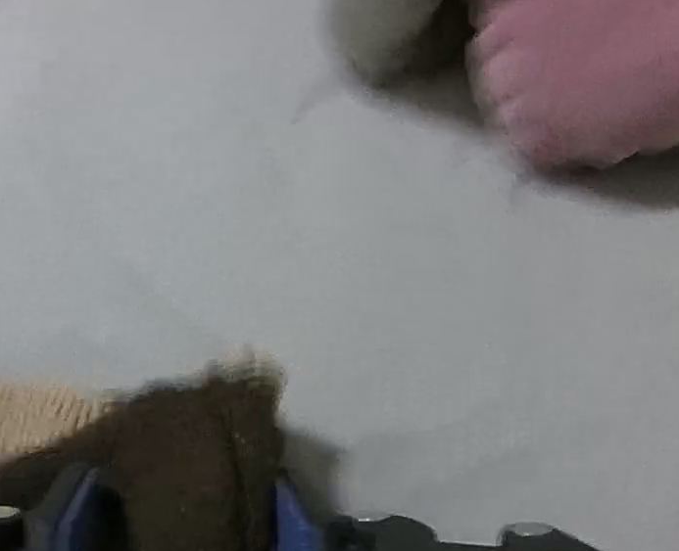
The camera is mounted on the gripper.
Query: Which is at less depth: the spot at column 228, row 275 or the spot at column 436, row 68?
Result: The spot at column 228, row 275
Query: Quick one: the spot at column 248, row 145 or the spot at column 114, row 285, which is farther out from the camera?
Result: The spot at column 248, row 145
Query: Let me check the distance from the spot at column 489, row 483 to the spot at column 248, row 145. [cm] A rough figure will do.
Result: 21cm
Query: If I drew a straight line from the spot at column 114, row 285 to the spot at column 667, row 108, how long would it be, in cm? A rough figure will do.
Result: 21cm
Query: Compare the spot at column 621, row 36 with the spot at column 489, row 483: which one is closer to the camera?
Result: The spot at column 489, row 483
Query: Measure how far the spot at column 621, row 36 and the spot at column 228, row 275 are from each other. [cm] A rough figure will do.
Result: 16cm
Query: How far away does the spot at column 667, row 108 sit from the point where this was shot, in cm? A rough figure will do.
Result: 23cm
